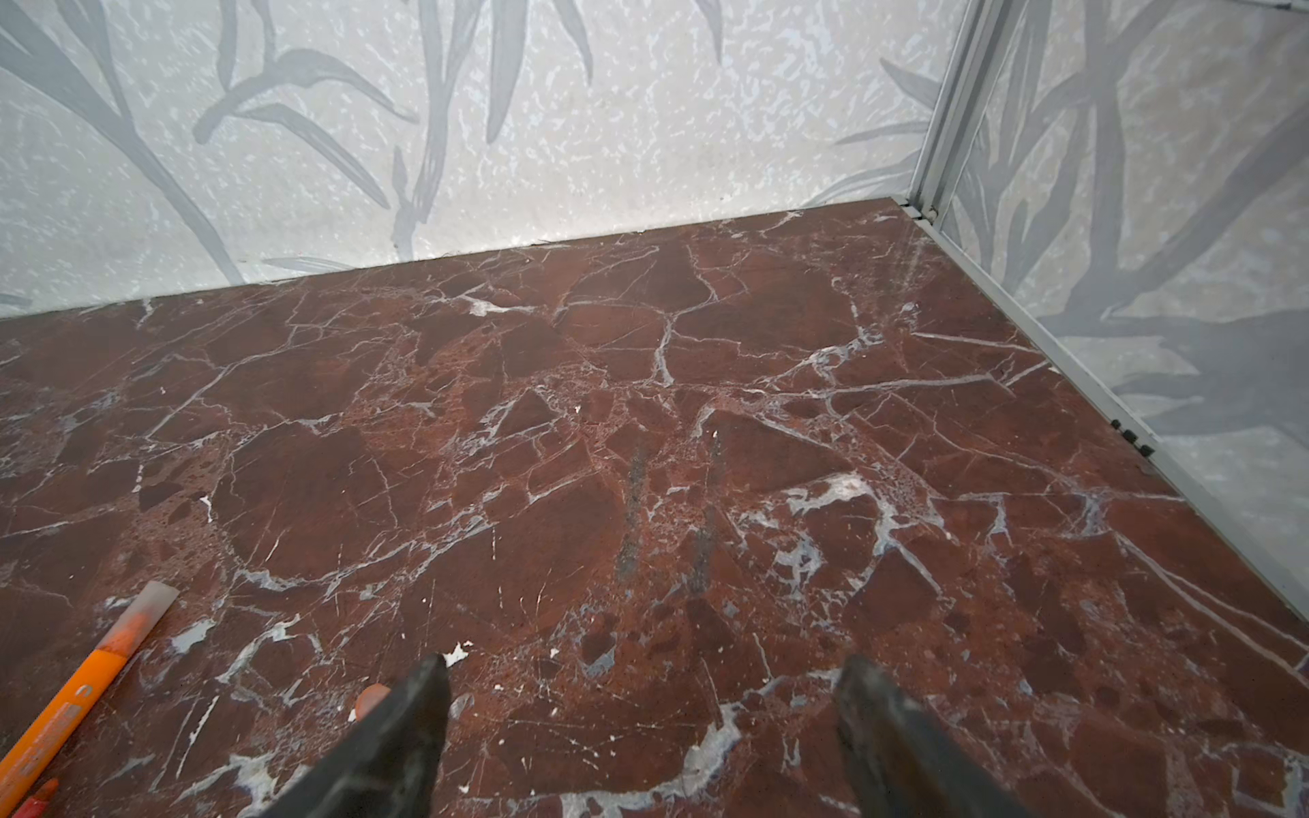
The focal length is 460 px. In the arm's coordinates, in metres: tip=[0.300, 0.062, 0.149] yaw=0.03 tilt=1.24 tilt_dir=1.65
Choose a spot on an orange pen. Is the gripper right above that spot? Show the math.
Orange pen: pixel (152, 606)
Where the gripper would land: (672, 786)
Gap right in the image ≈ -0.292 m
Gap up in the image ≈ 0.080 m
Image right, in the arm's axes = (cos(yaw), sin(yaw)) = (cos(0.03), sin(0.03)) = (1.000, 0.030)
Image up, in the arm's axes = (-sin(yaw), cos(yaw)) = (-0.030, 1.000)
Move = gap right × image right + gap up × image up = -0.292 × (1.000, 0.030) + 0.080 × (-0.030, 1.000) = (-0.294, 0.071) m
New position = tip + move = (0.300, 0.062) + (-0.294, 0.071) = (0.006, 0.133) m
Length of the move = √((-0.294)² + 0.071²) = 0.302 m
Lined up (within 0.02 m)? 0.302 ≥ 0.02, so no
